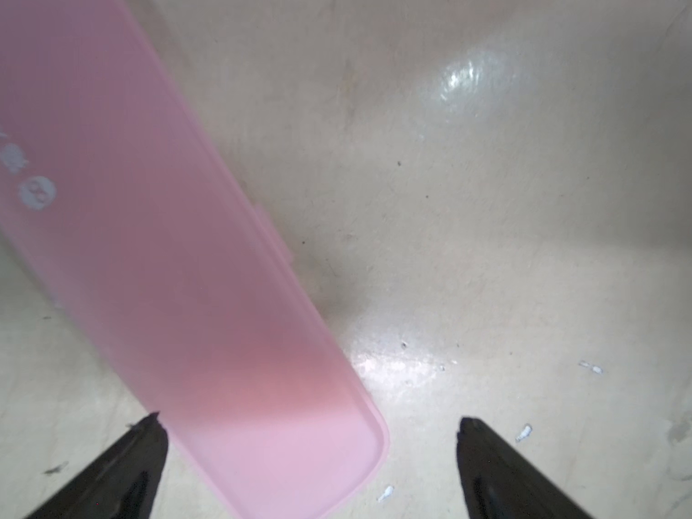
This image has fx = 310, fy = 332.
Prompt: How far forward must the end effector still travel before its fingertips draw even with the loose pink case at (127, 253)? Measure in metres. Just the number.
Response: 0.05

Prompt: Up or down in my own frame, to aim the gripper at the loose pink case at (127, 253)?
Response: up

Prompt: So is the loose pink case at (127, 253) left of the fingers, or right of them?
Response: left

